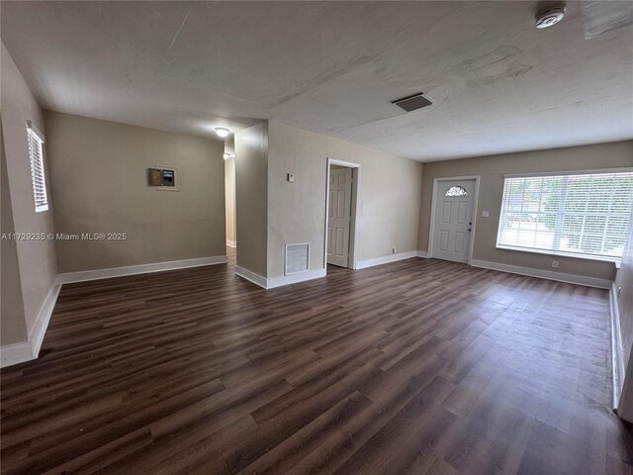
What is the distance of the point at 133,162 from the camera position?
4.39 metres

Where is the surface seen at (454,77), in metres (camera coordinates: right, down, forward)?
(1.31, -1.52, 2.43)

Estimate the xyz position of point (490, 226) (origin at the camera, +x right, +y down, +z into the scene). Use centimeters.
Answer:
(391, -26, 578)

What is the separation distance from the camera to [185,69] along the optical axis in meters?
2.41

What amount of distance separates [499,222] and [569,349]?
12.4 ft

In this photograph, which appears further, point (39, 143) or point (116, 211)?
point (116, 211)

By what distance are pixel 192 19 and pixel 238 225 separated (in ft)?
10.7

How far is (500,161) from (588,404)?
5149 millimetres

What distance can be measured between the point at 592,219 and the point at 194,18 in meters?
6.57

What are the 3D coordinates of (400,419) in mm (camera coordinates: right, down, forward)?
(531, 1152, 1629)

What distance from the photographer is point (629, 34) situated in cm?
178

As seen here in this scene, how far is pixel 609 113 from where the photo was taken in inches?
124

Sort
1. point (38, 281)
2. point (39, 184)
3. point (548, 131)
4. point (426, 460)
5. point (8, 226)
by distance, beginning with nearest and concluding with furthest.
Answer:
1. point (426, 460)
2. point (8, 226)
3. point (38, 281)
4. point (39, 184)
5. point (548, 131)

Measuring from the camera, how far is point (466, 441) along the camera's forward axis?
4.86ft

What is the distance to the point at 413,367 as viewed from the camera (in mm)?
2164

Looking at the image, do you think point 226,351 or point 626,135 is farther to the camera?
point 626,135

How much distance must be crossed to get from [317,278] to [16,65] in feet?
14.2

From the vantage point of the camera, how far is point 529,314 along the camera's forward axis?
3334 millimetres

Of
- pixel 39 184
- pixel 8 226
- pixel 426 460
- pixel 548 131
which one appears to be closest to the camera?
pixel 426 460

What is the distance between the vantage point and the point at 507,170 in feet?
18.0

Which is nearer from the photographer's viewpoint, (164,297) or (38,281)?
(38,281)

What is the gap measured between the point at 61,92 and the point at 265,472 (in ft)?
14.2

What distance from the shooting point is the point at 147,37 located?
1958 millimetres
